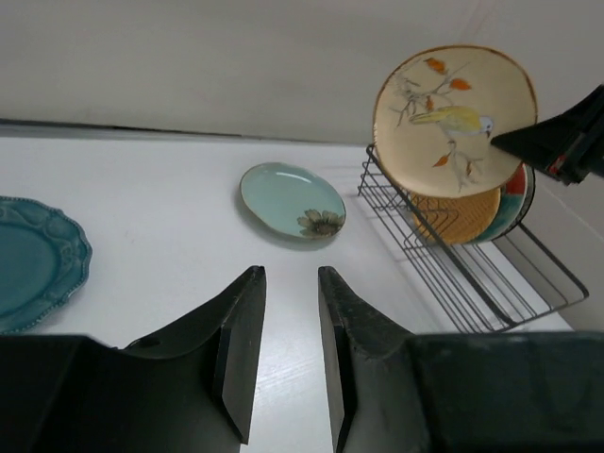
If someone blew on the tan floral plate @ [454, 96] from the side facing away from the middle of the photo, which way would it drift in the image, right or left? left
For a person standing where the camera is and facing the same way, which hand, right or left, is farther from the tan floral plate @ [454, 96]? left
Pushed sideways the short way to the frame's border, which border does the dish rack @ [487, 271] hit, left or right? right
